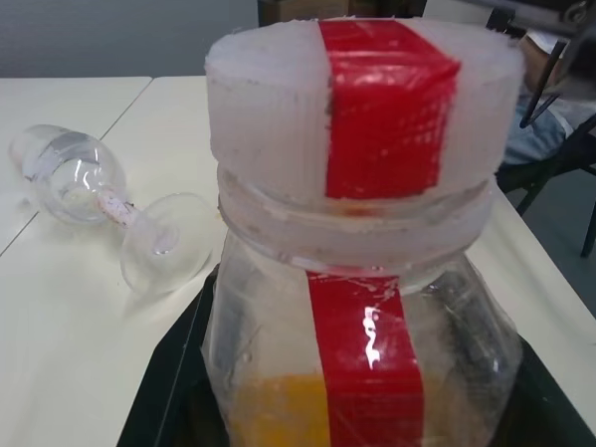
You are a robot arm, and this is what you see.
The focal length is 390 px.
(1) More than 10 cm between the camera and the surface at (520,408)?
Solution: no
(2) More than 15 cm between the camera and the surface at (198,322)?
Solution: no
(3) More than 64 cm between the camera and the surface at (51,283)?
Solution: no
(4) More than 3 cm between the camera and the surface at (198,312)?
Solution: yes
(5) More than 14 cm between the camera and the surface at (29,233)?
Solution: yes
